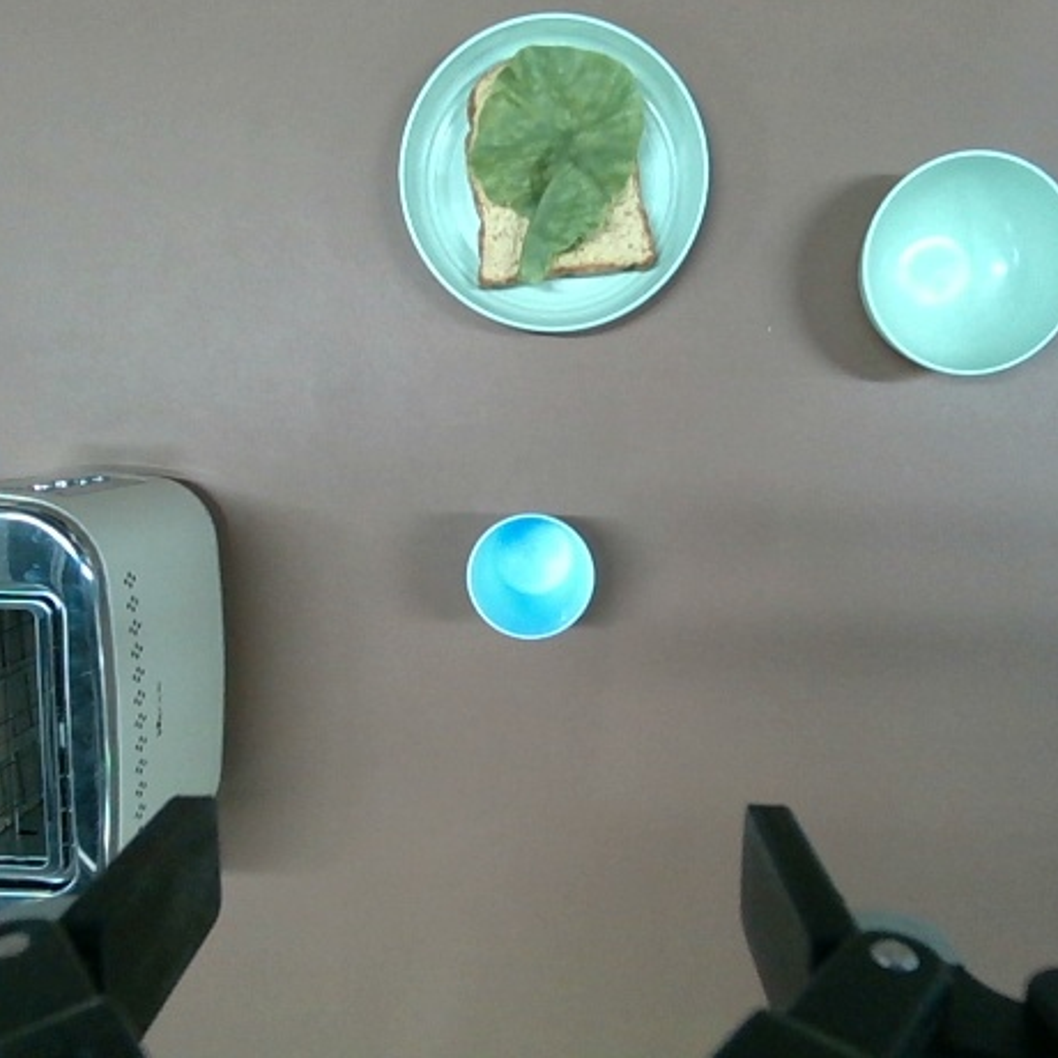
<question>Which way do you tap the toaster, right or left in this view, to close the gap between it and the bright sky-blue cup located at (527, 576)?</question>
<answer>right</answer>
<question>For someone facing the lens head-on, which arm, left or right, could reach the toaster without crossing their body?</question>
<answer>right</answer>
